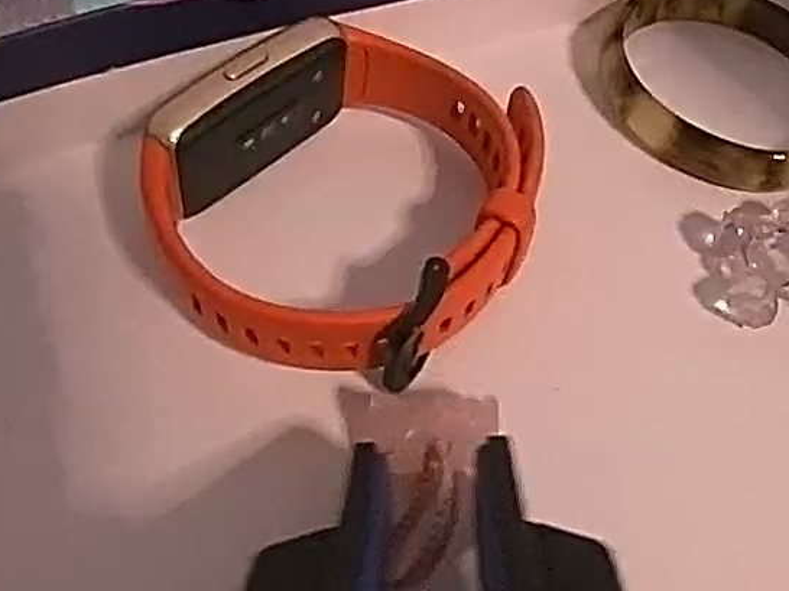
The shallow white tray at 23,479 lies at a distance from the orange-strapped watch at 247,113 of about 7.4 centimetres.
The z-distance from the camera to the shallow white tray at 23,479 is 12.7 centimetres.
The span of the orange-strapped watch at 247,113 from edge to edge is 6.6 centimetres.
